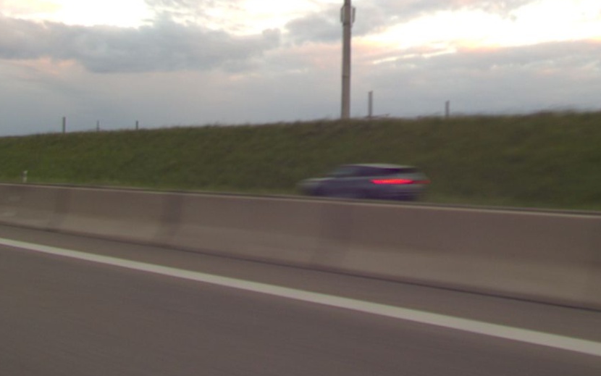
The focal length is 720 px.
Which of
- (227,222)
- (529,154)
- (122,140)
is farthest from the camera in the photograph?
(122,140)

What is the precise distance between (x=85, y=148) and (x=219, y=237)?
57411mm

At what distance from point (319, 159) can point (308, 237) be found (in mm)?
32443

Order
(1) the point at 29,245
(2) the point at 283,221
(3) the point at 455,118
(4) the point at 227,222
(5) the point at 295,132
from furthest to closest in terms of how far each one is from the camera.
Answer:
1. (5) the point at 295,132
2. (3) the point at 455,118
3. (1) the point at 29,245
4. (4) the point at 227,222
5. (2) the point at 283,221

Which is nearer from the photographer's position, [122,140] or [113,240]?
[113,240]

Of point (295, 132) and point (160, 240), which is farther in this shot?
point (295, 132)

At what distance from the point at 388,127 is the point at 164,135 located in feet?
75.7

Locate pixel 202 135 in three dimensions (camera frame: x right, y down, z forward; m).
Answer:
(-7.21, -3.83, 54.31)

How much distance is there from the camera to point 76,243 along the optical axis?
1220 centimetres

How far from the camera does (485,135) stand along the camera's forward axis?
118 feet

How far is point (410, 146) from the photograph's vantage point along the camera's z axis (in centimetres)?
3835

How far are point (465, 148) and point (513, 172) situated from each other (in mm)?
4230

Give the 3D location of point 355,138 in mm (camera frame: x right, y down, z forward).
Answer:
(3230, -2821, 42017)

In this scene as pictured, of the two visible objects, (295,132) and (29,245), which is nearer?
(29,245)

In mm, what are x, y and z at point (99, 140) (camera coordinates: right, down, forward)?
(-17532, -4094, 64936)

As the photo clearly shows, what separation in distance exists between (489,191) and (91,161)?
45234mm

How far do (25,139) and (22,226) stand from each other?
6862 centimetres

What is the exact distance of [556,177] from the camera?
2988 centimetres

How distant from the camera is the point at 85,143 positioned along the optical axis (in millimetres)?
66335

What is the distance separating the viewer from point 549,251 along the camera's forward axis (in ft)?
22.3

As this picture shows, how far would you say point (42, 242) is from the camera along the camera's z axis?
12.6m

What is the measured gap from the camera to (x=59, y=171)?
61.8 m

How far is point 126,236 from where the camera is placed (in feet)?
39.2
